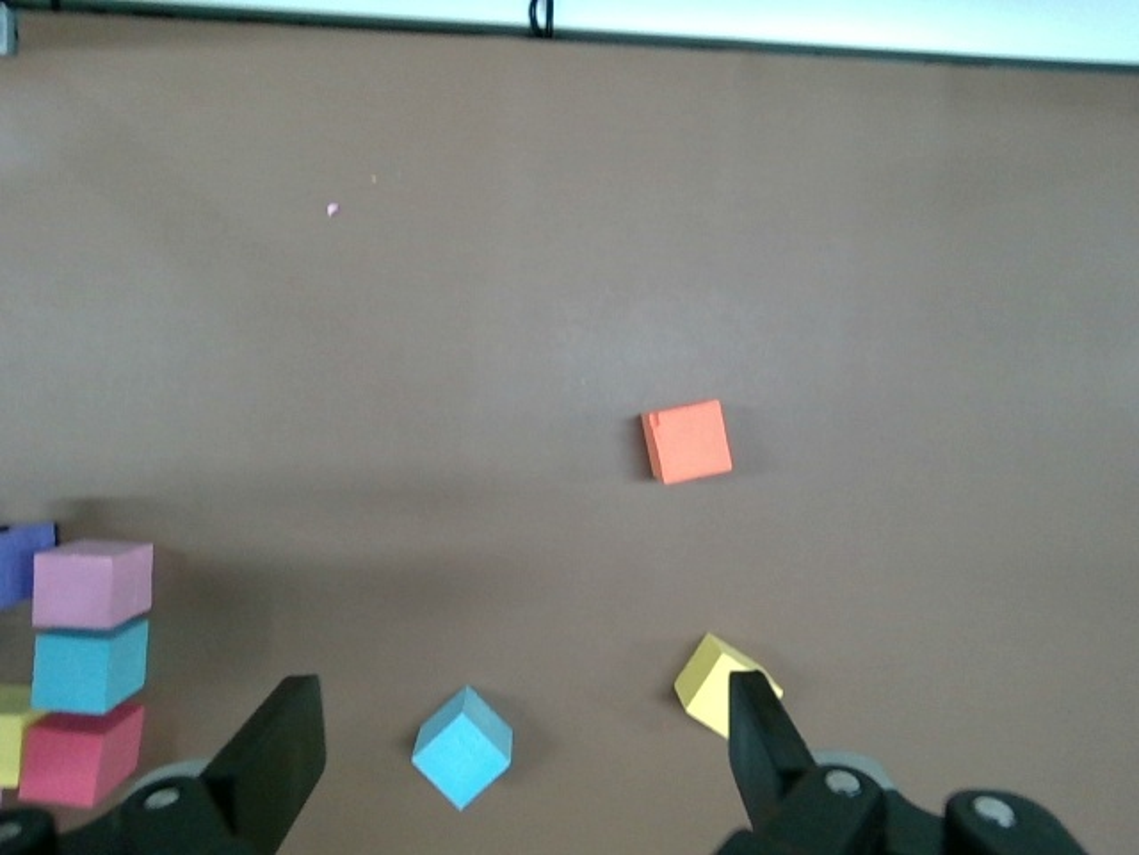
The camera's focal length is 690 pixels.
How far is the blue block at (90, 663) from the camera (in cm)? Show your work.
Physical span ≈ 6.6 cm
Edges: (90, 631), (90, 713)
Span in pixels = 713 - 631 = 82 px
Depth = focal length × physical span / span in pixels = 690 × 6.6 / 82 = 55.5 cm
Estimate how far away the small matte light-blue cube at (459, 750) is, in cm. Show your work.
Physical span ≈ 7.6 cm
Edges: (430, 779), (497, 715)
Span in pixels = √((497 - 430)² + (779 - 715)²) = 93 px
Depth = focal length × physical span / span in pixels = 690 × 7.6 / 93 = 56.4 cm
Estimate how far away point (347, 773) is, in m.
0.630
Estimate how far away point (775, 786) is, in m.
0.115
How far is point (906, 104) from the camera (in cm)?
63.9
